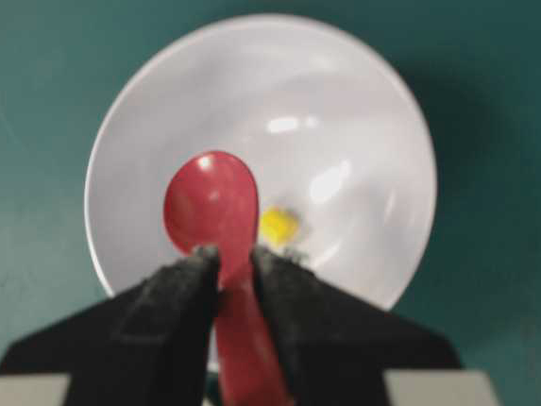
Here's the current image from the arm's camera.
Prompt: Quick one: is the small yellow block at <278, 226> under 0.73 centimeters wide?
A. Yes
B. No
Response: B.

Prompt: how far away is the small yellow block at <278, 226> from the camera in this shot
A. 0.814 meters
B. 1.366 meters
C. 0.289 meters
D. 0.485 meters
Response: C.

